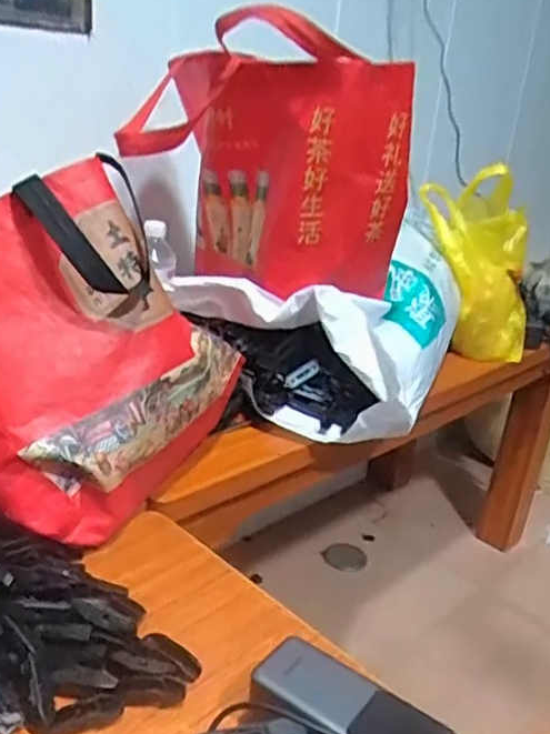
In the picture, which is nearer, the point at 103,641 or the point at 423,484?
the point at 103,641

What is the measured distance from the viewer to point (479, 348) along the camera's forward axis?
1249 mm

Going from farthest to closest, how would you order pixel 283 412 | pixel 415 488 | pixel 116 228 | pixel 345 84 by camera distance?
pixel 415 488
pixel 283 412
pixel 345 84
pixel 116 228

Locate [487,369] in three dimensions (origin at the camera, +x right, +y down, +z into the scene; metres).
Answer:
(0.381, 0.005, 1.249)

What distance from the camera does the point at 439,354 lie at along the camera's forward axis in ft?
3.32

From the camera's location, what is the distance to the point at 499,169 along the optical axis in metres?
1.33

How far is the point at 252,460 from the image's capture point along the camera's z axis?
0.84 meters

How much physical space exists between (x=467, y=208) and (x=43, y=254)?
90.9cm

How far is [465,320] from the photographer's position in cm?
122.1

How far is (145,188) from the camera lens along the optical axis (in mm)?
1211

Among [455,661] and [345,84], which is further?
[455,661]

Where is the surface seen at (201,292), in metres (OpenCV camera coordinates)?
(-0.100, -0.101, 0.931)

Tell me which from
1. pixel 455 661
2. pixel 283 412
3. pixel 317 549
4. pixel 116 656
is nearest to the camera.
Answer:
pixel 116 656

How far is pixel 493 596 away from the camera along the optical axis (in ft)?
5.04

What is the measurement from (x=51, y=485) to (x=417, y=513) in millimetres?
1393

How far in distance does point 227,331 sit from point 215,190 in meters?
0.20

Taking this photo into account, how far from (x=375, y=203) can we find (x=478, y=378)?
0.49m

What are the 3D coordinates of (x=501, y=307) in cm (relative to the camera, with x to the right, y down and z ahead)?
(40.4, -10.6, 124.3)

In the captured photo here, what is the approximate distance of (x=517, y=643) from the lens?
4.782ft

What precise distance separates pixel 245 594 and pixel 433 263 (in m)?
0.73

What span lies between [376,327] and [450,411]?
1.220ft

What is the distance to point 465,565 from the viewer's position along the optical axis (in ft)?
5.30

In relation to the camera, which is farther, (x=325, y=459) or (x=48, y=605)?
(x=325, y=459)
